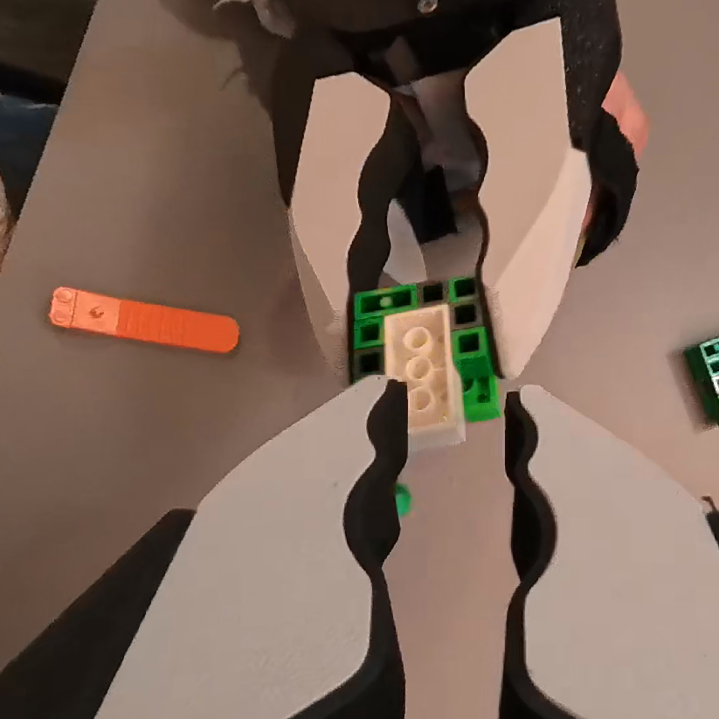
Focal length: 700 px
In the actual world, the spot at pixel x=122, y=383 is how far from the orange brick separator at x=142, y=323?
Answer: 1.0 inches
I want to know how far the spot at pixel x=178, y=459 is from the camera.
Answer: 12.1 inches
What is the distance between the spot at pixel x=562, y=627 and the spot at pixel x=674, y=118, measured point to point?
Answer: 12.9 inches
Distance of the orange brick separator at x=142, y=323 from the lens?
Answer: 12.2 inches
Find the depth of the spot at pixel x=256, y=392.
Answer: 12.3 inches
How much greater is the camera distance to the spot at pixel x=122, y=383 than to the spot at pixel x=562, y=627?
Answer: 9.5 inches
